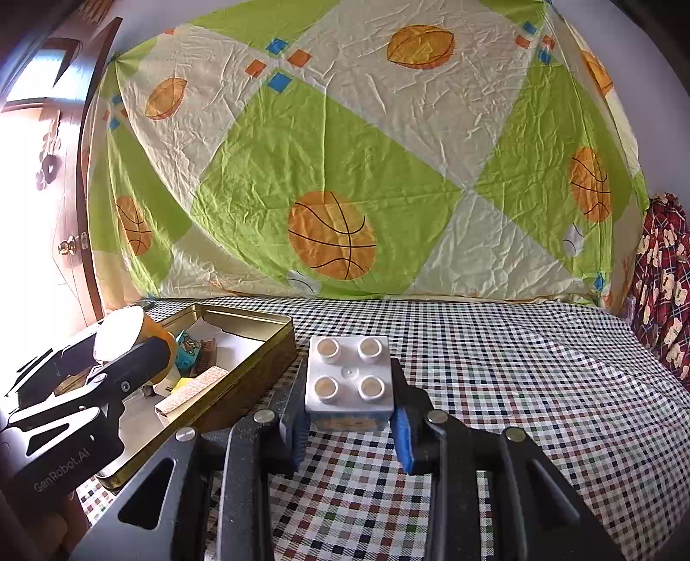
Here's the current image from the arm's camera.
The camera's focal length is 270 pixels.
From this vantage point, how far off is the surface at column 370, row 201?
[A] 1599 mm [B] 218 mm [C] 823 mm [D] 424 mm
D
What's the distance from my viewpoint to the white four-stud brick at column 349, row 381?
[A] 92 mm [B] 152 mm [C] 55 mm
A
I'd like to know which is nearer the camera: the surface at column 346, row 502 or the surface at column 429, row 275.
[A] the surface at column 346, row 502 [B] the surface at column 429, row 275
A
